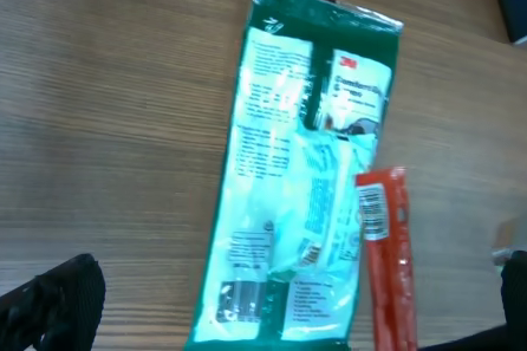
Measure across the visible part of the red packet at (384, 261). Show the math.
Physical size ≈ 2.7 cm
Opposite edges: (367, 263), (412, 258)
Size in the image = sqrt((412 - 367)^2 + (263 - 258)^2) = 45 px
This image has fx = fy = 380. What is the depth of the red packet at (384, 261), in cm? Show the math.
Distance from the camera = focal length * physical size / size in the image = 380 * 2.7 / 45 = 22.8 cm
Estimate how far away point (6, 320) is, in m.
0.064
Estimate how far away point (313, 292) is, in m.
0.316
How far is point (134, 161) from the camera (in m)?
0.280
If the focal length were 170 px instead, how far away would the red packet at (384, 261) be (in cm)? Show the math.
Distance from the camera = focal length * physical size / size in the image = 170 * 2.7 / 45 = 10.2 cm
